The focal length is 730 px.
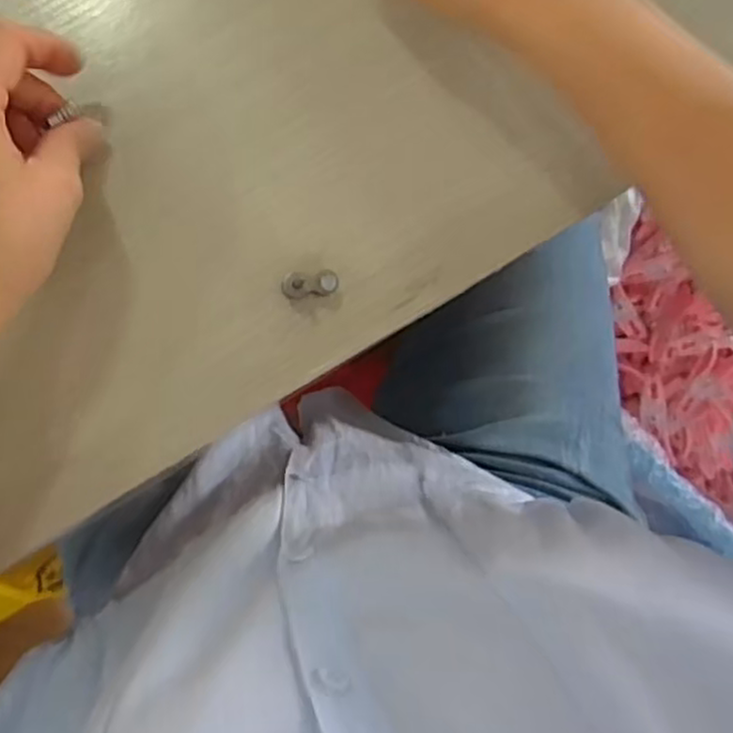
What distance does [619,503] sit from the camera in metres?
0.52

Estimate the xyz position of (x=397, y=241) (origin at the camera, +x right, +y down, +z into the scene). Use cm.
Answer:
(1.3, -5.8, 33.3)

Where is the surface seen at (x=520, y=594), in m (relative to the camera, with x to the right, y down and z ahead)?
(0.047, 0.071, 0.256)

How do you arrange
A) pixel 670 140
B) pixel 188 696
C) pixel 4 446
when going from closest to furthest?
pixel 188 696
pixel 670 140
pixel 4 446

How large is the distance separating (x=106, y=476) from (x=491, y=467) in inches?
10.23

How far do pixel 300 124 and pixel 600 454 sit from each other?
315mm

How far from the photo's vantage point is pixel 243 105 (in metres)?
0.32

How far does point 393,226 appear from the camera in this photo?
333 millimetres

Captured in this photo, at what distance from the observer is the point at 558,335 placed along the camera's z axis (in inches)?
21.01

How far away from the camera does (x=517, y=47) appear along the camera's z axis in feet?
0.93

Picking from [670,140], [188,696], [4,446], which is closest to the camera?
[188,696]

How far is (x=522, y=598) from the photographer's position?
25.5 centimetres

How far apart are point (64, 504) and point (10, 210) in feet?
0.46

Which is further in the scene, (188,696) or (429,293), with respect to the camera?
(429,293)

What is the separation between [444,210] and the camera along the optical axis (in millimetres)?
337

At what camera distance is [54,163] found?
0.26 m

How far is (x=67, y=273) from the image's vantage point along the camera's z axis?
0.31 metres

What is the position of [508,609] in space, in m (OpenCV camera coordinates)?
(0.043, 0.075, 0.255)

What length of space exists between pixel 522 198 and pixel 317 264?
9.8cm

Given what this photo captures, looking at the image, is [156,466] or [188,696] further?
[156,466]

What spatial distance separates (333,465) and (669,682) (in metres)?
0.24

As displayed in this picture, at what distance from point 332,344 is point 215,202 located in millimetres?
83

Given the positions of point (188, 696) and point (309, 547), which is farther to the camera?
point (309, 547)
